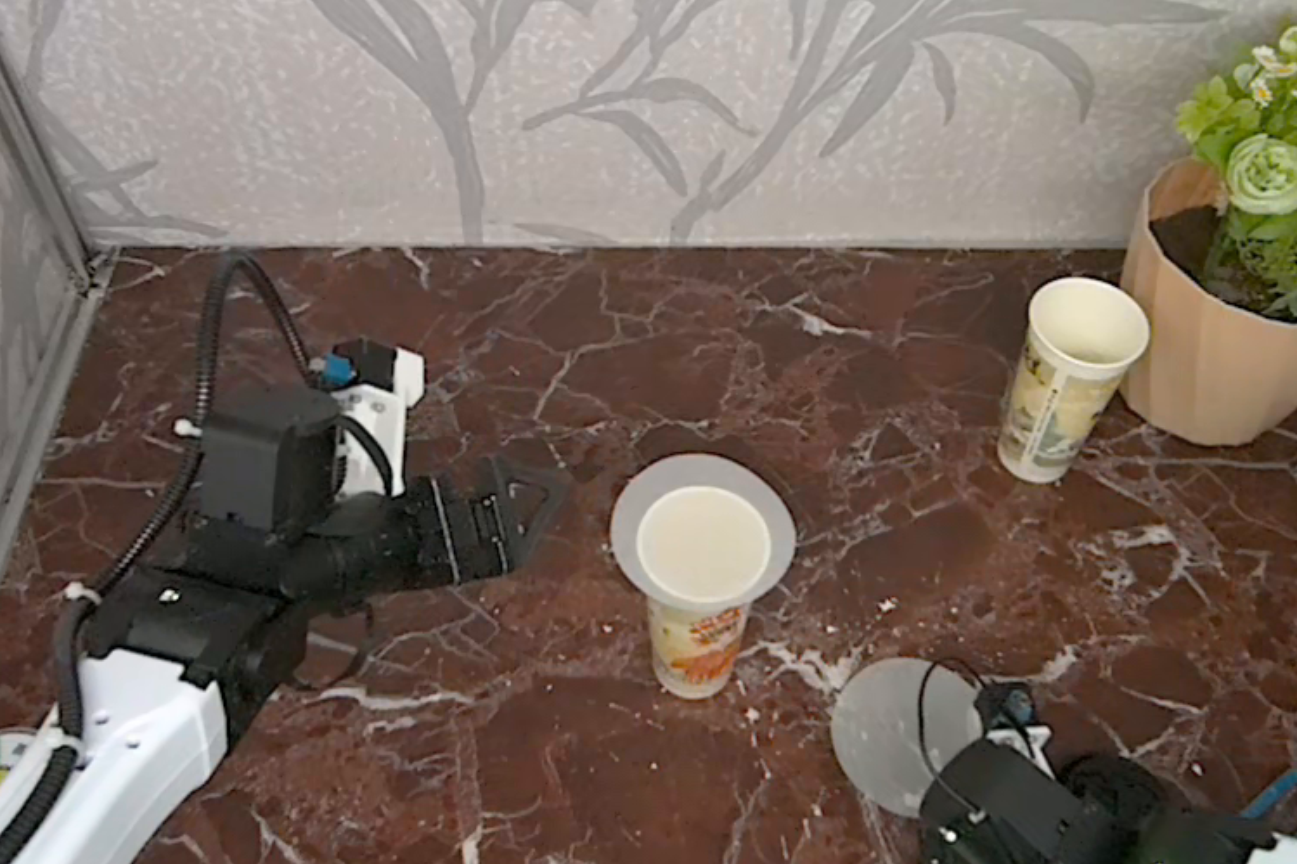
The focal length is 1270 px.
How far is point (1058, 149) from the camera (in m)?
1.194
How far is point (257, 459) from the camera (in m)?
0.602
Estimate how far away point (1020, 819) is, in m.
0.651
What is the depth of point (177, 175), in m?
1.204
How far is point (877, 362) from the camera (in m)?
1.158
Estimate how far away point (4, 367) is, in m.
1.156
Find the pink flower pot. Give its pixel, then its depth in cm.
(1202, 362), 99.3 cm
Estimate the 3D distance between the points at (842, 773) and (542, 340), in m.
0.466
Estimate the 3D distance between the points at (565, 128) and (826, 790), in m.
0.613
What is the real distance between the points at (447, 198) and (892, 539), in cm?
53.5
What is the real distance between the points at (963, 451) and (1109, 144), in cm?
33.6
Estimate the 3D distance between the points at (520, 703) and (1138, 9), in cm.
76.2
